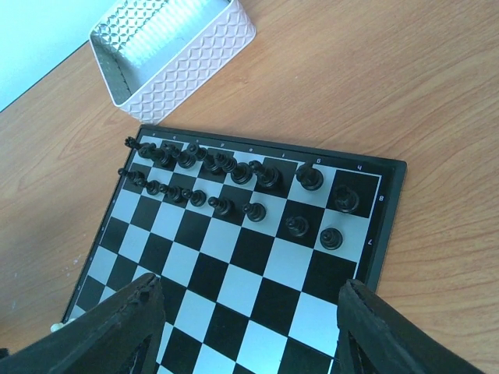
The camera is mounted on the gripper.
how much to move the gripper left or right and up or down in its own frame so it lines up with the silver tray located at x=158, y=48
In the end effector's frame, pointing the fingers straight at the silver tray located at x=158, y=48 calls for a shift of 13.0 cm left and 4.7 cm up.
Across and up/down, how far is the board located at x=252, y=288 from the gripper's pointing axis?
The in-plane displacement from the gripper axis to the board located at x=252, y=288 amounts to 0.1 cm left and 10.6 cm down.
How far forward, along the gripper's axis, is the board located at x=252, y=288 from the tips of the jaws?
Approx. 10.1 cm.
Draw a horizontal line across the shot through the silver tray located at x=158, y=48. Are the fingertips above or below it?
The fingertips appear below the silver tray located at x=158, y=48 in the shot.
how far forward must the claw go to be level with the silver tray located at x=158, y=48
38.1 cm from the fingertips.
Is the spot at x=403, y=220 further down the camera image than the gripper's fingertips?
No.
